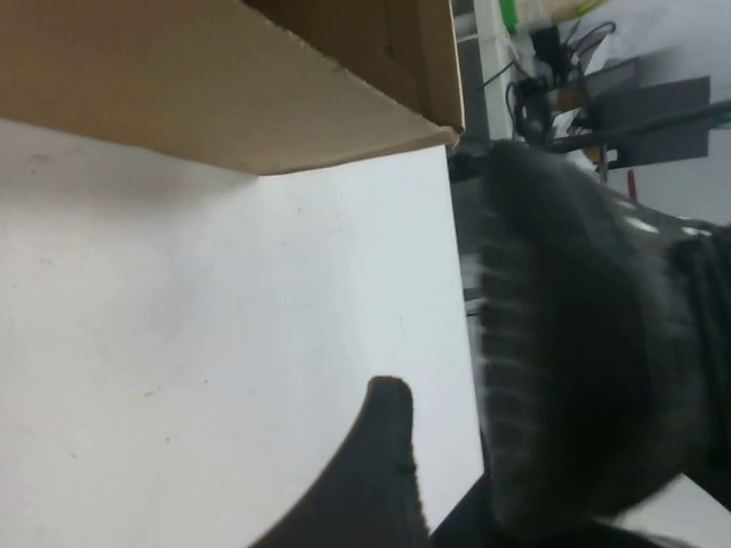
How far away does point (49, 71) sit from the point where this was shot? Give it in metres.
approx. 0.209 m

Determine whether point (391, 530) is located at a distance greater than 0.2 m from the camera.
no

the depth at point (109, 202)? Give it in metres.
approx. 0.297 m

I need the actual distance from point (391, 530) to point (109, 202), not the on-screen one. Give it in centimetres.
approx. 26.3 cm

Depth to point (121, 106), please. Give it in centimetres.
approx. 24.8 cm

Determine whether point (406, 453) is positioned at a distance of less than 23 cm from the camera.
yes

